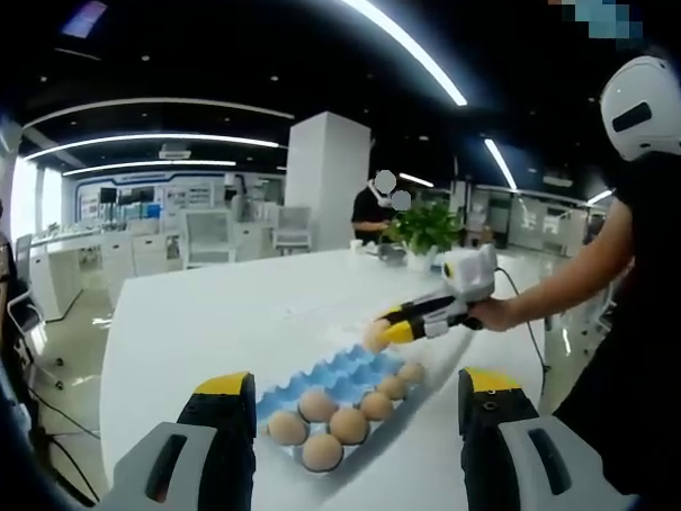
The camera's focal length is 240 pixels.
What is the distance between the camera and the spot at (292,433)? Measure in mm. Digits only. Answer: 197
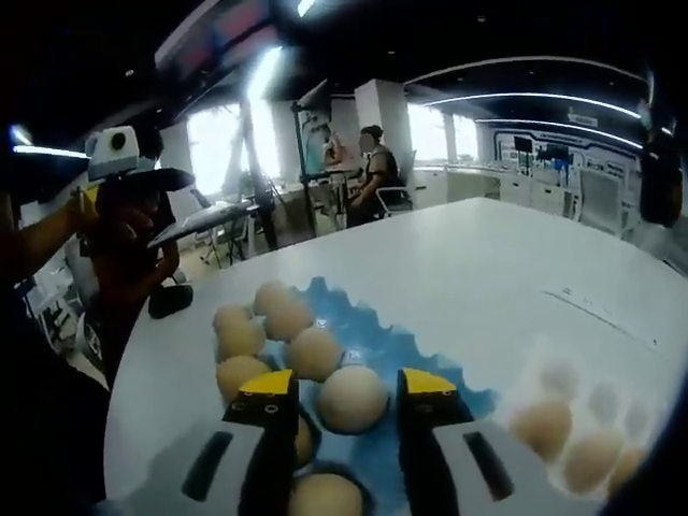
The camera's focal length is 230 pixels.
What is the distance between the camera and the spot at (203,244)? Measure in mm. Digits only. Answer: 3565
